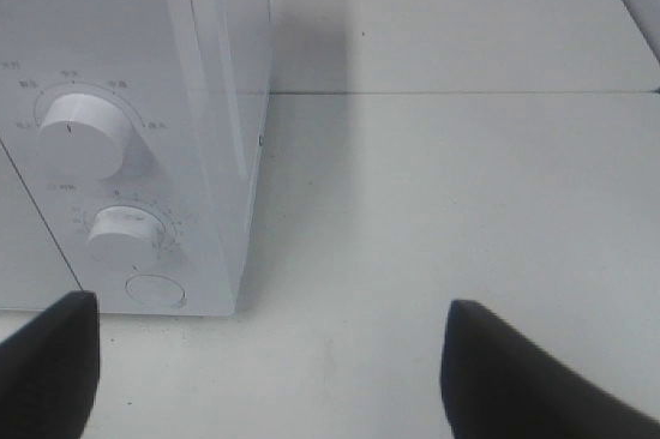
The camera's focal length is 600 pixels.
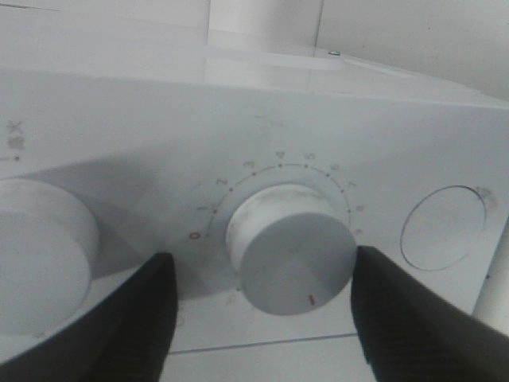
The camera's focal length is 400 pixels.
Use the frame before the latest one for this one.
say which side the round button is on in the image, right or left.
Left.
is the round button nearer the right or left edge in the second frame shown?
Right.
